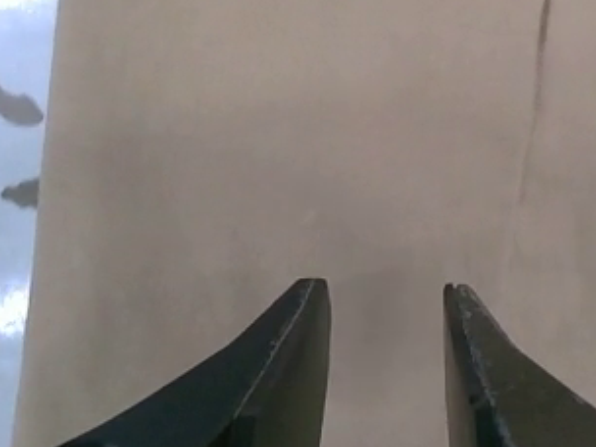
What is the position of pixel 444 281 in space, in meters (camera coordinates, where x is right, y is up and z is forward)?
(0.037, -0.015, 0.194)

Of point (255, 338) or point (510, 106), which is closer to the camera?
point (255, 338)

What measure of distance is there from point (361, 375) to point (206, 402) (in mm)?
112

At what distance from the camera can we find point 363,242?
192 mm

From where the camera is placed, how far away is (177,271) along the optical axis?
194 mm

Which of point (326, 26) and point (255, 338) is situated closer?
point (255, 338)

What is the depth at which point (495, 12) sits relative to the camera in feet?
0.586

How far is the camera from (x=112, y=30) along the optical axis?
181mm

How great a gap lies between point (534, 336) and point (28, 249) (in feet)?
0.416

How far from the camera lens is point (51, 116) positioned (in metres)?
0.186

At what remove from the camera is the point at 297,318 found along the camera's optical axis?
0.123m

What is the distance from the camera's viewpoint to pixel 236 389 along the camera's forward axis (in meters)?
0.095

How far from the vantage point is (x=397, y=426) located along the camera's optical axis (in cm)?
20.2

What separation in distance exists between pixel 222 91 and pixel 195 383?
0.328 feet

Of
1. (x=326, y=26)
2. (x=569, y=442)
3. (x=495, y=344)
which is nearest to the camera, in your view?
(x=569, y=442)

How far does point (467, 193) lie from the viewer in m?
0.189

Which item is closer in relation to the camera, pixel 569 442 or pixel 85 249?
pixel 569 442

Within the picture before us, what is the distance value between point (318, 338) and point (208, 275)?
2.48 inches

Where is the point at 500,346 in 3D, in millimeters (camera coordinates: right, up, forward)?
(29, -17, 106)

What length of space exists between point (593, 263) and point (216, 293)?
0.096 m

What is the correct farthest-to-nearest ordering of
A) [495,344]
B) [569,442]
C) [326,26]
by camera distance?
[326,26] > [495,344] > [569,442]

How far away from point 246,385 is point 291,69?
0.339 ft

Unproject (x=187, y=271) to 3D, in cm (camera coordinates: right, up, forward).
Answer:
(-2.6, -1.1, 19.4)
